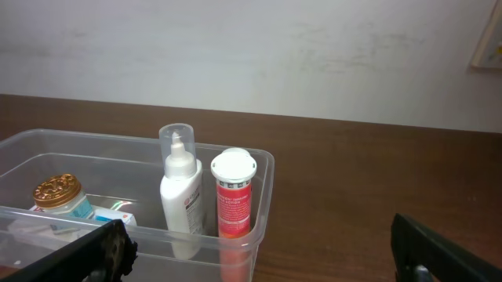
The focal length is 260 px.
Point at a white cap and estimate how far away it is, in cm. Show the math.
Pixel: (234, 164)
Edge pixels: (211, 165), (256, 165)
Apparent size = 256 - 211 = 45 px
Actual size ≈ 3.4 cm
Distance from the camera = focal length × actual size / apparent size = 260 × 3.4 / 45 = 19.6 cm
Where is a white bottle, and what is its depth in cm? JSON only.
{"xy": [182, 179], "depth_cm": 23.7}
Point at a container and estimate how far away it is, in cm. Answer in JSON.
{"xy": [114, 163], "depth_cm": 33.0}
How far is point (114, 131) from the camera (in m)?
0.533
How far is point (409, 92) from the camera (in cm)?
55.4
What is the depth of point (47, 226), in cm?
20.9
